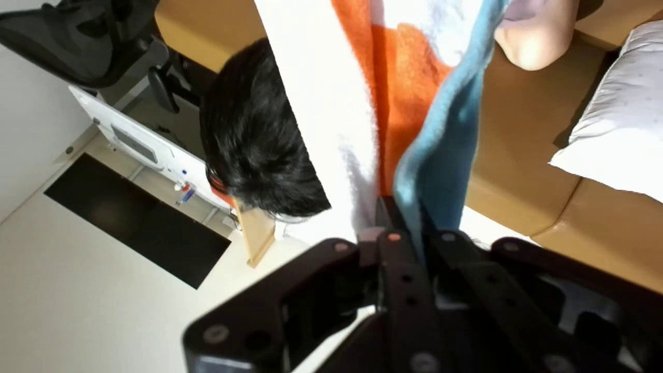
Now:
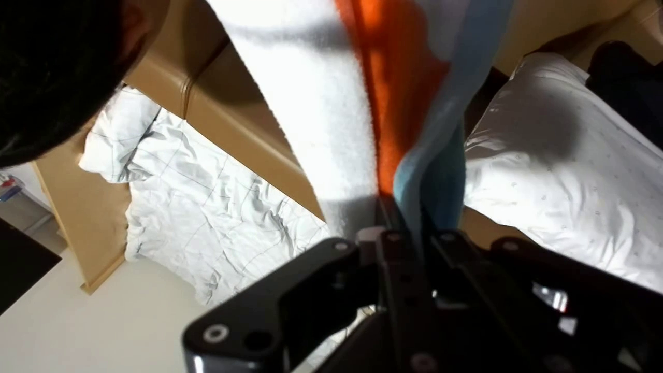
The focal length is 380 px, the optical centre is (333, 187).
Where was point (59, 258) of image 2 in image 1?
[229, 241]
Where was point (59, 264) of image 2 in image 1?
[230, 246]
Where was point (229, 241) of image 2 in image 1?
hidden
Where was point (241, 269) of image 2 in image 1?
hidden
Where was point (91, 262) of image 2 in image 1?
[253, 243]
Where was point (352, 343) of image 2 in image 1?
on the gripper
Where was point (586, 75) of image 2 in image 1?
out of view
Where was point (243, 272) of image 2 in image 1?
hidden
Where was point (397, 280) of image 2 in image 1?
on the gripper
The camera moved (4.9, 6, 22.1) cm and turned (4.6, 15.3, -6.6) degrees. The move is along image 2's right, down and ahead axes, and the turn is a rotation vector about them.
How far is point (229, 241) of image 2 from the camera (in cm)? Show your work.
Same point in image 1: hidden, so can't triangulate
Depth ≈ 153.3 cm
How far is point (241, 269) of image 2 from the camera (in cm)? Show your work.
Same point in image 1: hidden, so can't triangulate
Depth ≈ 165.3 cm
